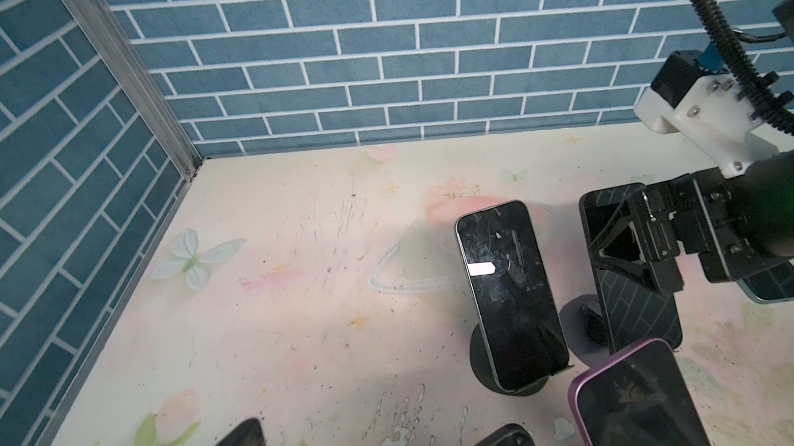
Query: If the camera faces along -z, as in OpenGL, which would have the larger z coordinate, the dark phone at x=495, y=233 or the purple-cased phone at x=638, y=346?
Result: The purple-cased phone.
Query: Which side of the dark phone at x=495, y=233, right or left from the camera's view, is nearer to the purple-edged phone at x=644, y=399 for a hand to reach in?
Result: Right.
Query: Sweeping your eyes right to left across the picture, which one do you see second, the dark phone at x=495, y=233 or the purple-edged phone at x=644, y=399?
Result: The dark phone.
Query: If the purple-cased phone at x=638, y=346 and the dark phone at x=495, y=233 were towed in a line straight toward the camera, would the dark phone at x=495, y=233 be in front?
Result: No.
Query: Which image direction, left or right, takes a centred tool away from the purple-cased phone at x=638, y=346?
Result: Left.
